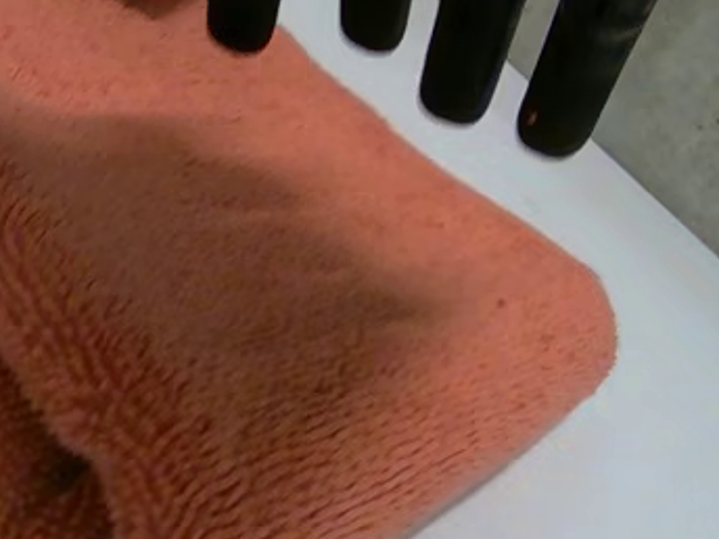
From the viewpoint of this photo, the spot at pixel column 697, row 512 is 11 in away.
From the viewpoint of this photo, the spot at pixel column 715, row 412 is 15 in away.
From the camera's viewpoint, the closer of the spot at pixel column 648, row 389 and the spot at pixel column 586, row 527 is the spot at pixel column 586, row 527.
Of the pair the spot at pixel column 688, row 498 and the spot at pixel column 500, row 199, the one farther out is the spot at pixel column 500, row 199.
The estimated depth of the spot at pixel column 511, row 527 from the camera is 9 in.
